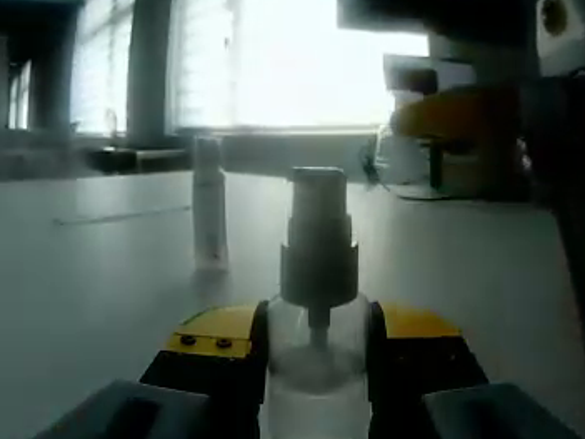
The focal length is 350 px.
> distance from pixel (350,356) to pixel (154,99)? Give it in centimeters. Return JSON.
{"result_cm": 258.7}
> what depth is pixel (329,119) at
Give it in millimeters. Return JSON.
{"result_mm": 1556}
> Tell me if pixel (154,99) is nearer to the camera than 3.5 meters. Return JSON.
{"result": true}
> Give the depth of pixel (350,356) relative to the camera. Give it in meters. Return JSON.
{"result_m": 0.094}
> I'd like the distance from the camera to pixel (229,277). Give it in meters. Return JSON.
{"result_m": 0.305}
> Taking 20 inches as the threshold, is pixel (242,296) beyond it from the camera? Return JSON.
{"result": false}
